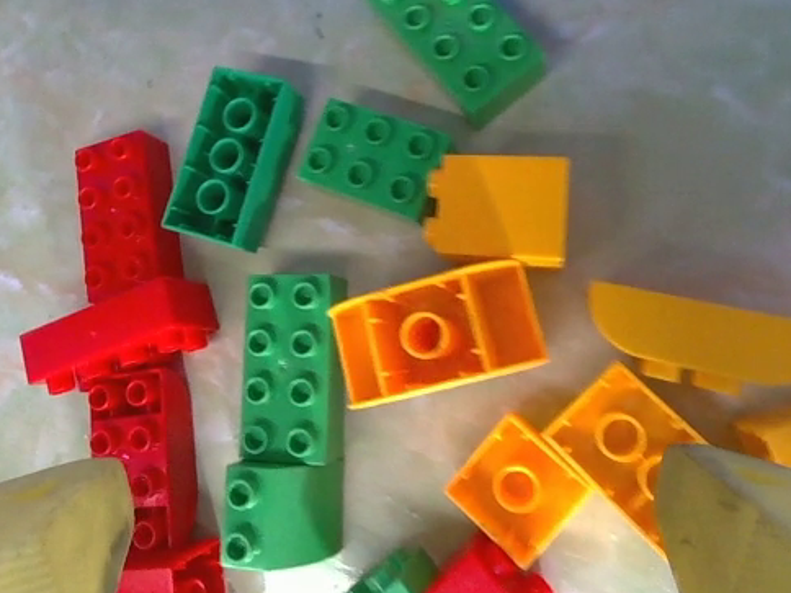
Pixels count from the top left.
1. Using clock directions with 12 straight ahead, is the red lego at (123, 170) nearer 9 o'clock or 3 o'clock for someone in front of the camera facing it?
3 o'clock
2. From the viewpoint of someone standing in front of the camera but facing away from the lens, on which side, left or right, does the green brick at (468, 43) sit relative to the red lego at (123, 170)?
Right
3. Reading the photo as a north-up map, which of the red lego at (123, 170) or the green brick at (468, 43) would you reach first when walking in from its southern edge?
The red lego
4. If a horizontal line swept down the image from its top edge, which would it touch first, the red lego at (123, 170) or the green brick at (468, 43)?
The green brick
